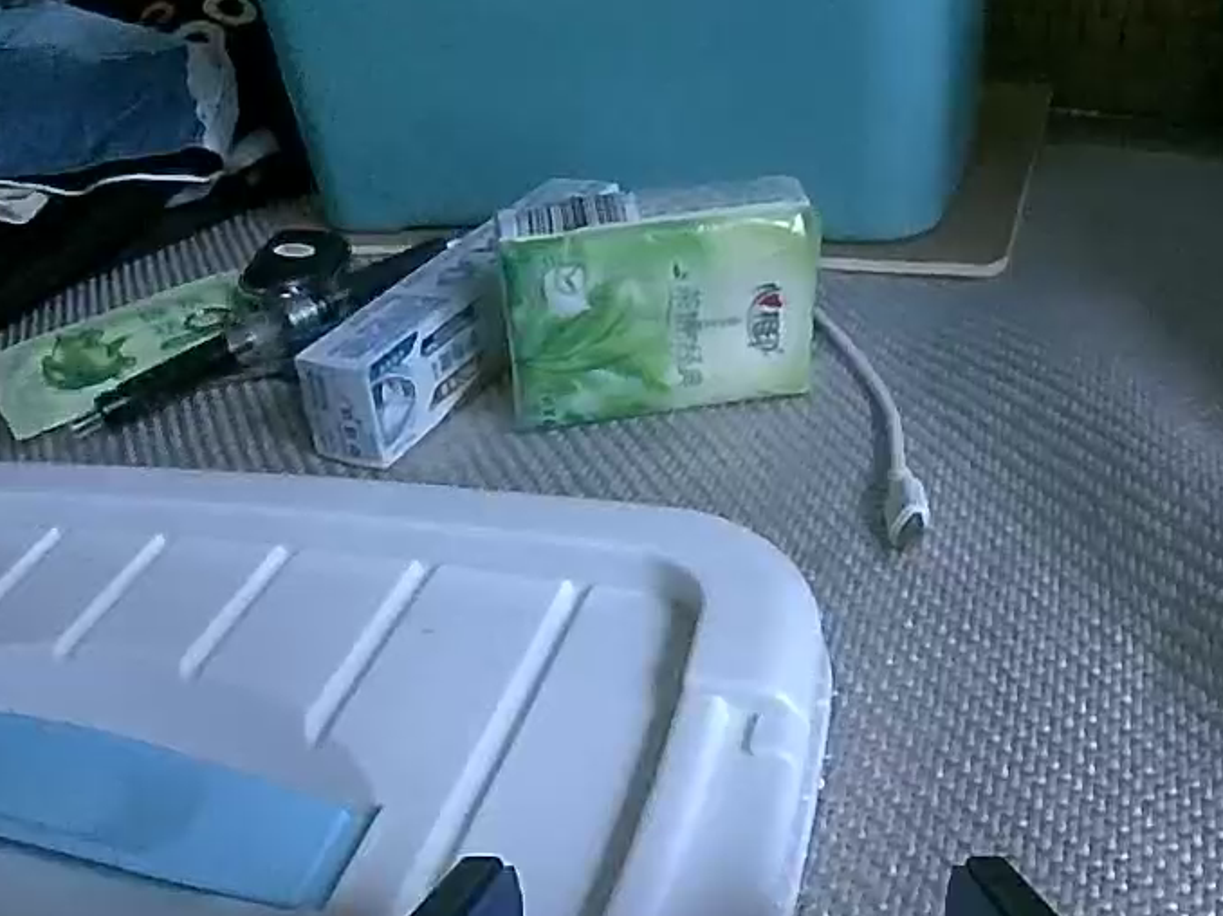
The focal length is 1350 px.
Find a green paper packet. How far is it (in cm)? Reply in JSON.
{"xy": [643, 296], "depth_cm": 30.4}
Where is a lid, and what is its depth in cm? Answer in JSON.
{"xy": [594, 696], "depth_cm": 23.0}
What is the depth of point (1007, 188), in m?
0.421
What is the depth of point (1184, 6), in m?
0.487
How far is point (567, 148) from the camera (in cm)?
39.9
